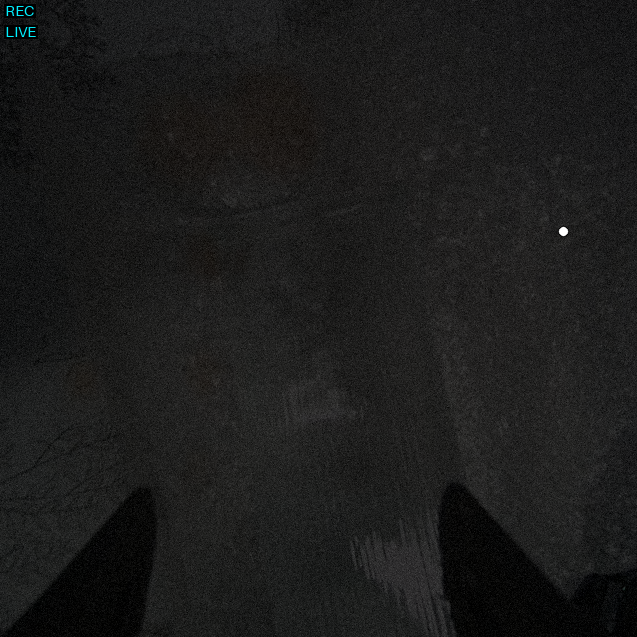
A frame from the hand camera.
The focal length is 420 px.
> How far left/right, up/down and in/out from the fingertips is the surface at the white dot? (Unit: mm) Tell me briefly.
Approximately 115 millimeters to the right, 20 millimeters up and 103 millimeters forward.
